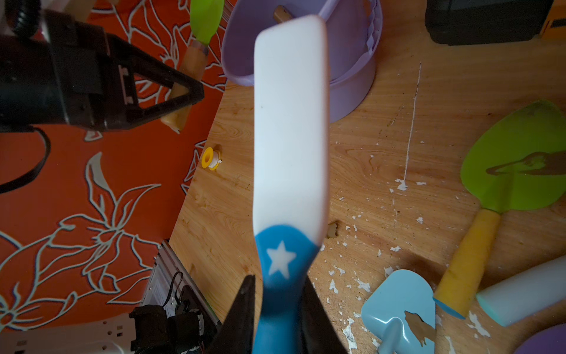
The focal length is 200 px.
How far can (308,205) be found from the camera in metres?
0.068

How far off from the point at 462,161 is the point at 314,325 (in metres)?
0.279

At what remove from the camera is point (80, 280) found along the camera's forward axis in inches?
20.85

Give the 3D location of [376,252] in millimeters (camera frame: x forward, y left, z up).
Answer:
(265, -134, -99)

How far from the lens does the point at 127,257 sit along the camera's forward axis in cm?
59.6

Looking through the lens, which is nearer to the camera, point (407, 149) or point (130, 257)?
point (407, 149)

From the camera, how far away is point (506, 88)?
226 millimetres

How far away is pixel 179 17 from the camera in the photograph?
574mm

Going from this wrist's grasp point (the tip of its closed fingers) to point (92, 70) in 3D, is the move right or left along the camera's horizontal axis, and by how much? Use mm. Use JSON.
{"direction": "left", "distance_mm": 141}

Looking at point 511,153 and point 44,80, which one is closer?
point 44,80

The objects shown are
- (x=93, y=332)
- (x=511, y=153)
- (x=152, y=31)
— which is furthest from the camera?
(x=152, y=31)

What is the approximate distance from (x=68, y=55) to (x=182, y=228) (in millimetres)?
529

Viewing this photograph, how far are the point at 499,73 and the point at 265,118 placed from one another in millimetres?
323

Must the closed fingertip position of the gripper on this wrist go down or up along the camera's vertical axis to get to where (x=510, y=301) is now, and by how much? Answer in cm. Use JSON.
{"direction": "down", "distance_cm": 5.4}

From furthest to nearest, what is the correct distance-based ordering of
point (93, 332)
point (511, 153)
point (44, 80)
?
1. point (93, 332)
2. point (511, 153)
3. point (44, 80)

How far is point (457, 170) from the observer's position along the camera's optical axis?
23.4 cm

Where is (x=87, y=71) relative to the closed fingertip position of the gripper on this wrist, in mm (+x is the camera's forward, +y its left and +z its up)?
(53, 143, 122)

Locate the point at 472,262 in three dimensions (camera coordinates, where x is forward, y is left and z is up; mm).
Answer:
(192, -190, -81)

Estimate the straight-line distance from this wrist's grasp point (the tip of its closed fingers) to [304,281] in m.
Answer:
0.033

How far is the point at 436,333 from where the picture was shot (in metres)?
0.214

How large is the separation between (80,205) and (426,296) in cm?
71.6

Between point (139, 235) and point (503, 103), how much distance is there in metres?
0.820

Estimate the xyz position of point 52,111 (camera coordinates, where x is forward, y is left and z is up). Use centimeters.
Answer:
(14.7, 16.7, 4.3)

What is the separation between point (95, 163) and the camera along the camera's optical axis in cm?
50.1

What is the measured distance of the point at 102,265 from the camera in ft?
1.828

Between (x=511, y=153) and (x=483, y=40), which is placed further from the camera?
(x=483, y=40)

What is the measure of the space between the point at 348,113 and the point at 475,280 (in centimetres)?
25.1
